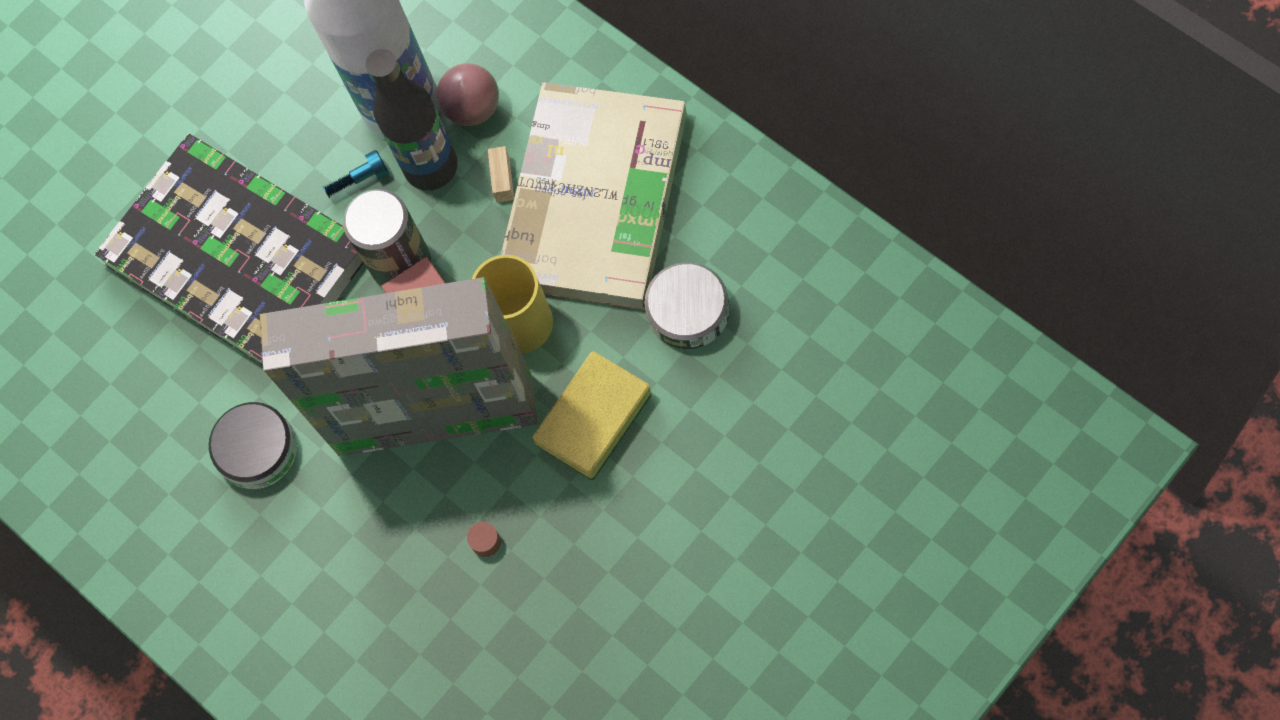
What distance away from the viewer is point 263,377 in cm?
201.5

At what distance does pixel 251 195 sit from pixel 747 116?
746 mm

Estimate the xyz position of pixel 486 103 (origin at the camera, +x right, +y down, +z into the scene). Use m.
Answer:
(-0.162, -0.271, 2.042)

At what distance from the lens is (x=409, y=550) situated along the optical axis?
76.23 inches

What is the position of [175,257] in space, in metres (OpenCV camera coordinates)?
(-0.490, -0.108, 2.039)

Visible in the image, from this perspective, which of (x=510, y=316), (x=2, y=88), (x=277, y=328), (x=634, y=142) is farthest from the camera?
(x=2, y=88)

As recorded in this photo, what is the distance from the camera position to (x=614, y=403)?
1.936m

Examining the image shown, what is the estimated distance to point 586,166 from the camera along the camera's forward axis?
2025 mm

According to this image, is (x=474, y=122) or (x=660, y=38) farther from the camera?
(x=660, y=38)

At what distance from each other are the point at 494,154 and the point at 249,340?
0.322 meters

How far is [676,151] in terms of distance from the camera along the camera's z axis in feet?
6.681

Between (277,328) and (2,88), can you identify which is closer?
(277,328)

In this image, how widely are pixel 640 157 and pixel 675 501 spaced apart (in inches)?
14.47

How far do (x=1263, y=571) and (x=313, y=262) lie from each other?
1.294 metres

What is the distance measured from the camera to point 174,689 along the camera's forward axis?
2.591 m

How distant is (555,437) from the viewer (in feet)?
6.332

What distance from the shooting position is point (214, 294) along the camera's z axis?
2020 mm
